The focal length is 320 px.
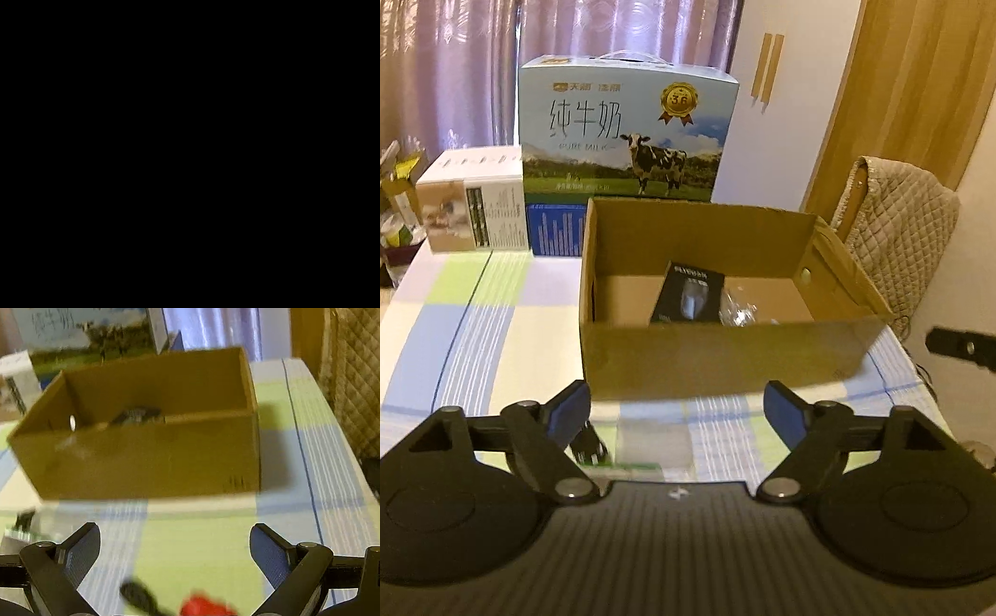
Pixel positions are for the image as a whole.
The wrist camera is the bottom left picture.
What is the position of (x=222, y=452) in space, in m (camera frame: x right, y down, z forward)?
(0.038, -0.011, 0.377)

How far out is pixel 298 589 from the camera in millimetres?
71

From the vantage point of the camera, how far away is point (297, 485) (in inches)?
16.66

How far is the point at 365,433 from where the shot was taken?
0.735 metres

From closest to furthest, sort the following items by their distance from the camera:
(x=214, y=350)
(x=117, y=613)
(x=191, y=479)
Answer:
(x=117, y=613)
(x=191, y=479)
(x=214, y=350)

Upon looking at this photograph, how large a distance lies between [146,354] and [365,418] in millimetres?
544

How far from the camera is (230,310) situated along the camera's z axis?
4.563ft

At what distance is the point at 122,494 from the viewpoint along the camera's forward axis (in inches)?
17.22

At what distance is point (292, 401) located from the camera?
1.913 ft

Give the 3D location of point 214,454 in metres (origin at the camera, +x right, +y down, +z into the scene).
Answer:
(0.029, -0.009, 0.379)

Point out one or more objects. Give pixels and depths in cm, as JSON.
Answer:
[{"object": "cardboard box", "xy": [141, 456], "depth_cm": 38.7}, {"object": "milk carton", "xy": [90, 310], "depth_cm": 51.2}]

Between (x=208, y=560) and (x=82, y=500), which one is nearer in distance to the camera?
(x=208, y=560)

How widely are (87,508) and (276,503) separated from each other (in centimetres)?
26.5

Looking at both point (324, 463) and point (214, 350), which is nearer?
point (324, 463)

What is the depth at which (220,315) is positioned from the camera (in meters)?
1.415

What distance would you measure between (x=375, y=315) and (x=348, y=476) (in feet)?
1.397

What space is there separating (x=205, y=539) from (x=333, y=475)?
20.4 centimetres

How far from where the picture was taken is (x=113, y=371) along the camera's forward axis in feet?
1.771
